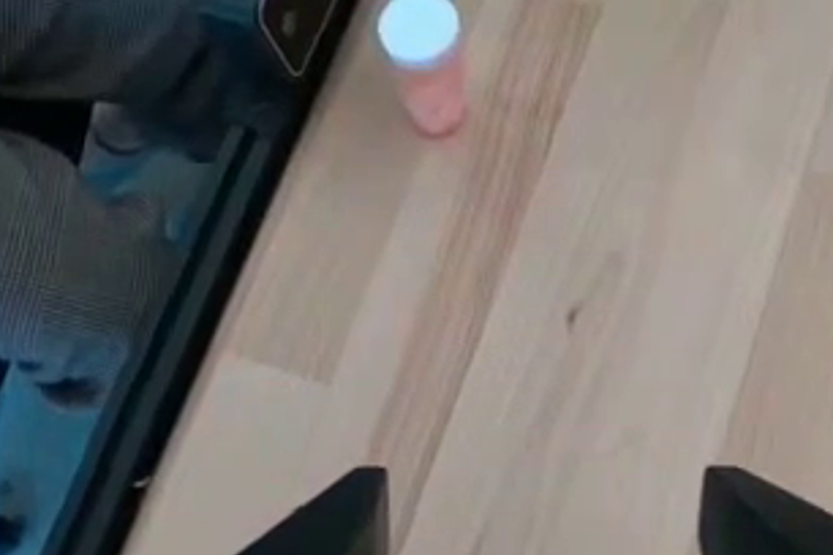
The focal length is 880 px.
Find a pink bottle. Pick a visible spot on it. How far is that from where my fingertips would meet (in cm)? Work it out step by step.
Where the fingertips would meet: pixel (565, 495), depth ≈ 10.9 cm
Pink bottle: pixel (417, 20), depth ≈ 28.9 cm
Ahead = object depth - fingertip depth = 28.9 - 10.9 = 18.0 cm
Right of the fingertips ≈ -3.1 cm
Down from the fingertips ≈ -12.5 cm
Straight-line distance = √(ahead² + right² + down²) = √(18.0² + (-3.1)² + (-12.5)²) = 22.1 cm
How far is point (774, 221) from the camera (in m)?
0.33
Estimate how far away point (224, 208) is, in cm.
34.8
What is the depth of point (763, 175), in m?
0.33
